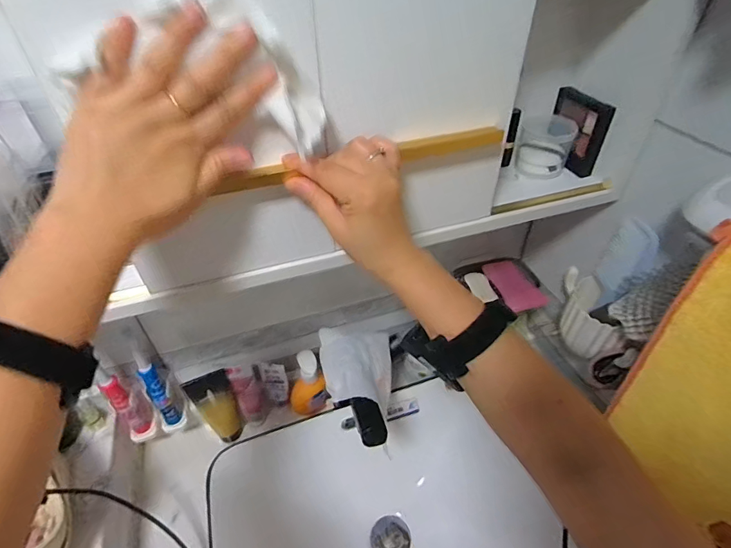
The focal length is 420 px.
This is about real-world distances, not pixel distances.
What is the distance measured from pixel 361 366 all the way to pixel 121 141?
37.0cm

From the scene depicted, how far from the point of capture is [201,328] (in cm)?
66.0

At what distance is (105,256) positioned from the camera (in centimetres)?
24.7

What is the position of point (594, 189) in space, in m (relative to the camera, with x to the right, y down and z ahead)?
(0.271, -0.099, 0.493)

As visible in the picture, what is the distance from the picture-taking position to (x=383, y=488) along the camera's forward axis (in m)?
0.633

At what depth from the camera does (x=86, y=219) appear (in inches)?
9.55

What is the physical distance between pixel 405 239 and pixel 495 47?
18.5cm

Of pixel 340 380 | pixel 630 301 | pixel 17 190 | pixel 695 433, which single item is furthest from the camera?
pixel 340 380

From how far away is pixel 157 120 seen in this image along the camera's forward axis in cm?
26.3

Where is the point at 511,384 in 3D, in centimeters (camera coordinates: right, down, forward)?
(10.6, 8.0, 30.3)

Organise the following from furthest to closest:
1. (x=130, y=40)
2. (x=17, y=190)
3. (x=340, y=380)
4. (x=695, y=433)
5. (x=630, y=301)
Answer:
(x=340, y=380)
(x=630, y=301)
(x=695, y=433)
(x=17, y=190)
(x=130, y=40)

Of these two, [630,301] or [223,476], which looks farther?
[223,476]

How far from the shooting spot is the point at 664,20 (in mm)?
383

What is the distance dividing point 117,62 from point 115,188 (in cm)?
7.4

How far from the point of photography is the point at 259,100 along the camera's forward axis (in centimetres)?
29.1

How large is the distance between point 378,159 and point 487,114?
0.430 feet

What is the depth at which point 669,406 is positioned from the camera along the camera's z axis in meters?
0.404

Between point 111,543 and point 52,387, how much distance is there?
1.344ft

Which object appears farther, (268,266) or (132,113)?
(268,266)

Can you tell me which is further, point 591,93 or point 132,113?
point 591,93

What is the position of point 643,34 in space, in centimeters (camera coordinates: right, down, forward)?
(27.2, -23.4, 40.8)

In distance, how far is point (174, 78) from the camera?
10.28 inches

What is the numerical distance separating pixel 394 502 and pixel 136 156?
0.576 m
